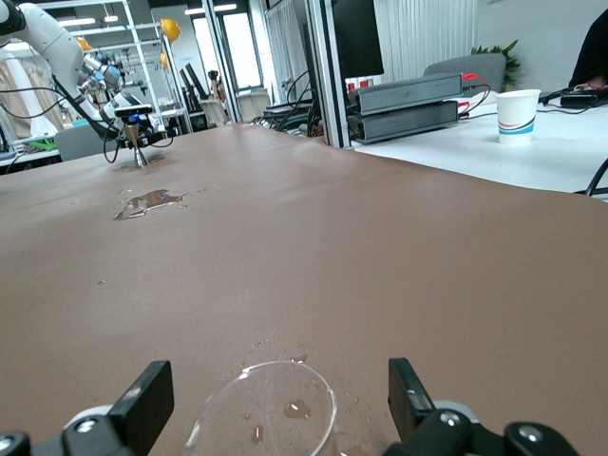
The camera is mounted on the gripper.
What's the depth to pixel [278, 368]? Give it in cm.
about 23 cm
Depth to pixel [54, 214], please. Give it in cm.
about 72 cm
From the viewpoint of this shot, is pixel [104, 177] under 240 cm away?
yep
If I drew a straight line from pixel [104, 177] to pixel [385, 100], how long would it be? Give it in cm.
about 78 cm
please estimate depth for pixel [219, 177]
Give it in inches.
about 30 in
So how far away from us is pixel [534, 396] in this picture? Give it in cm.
about 18 cm
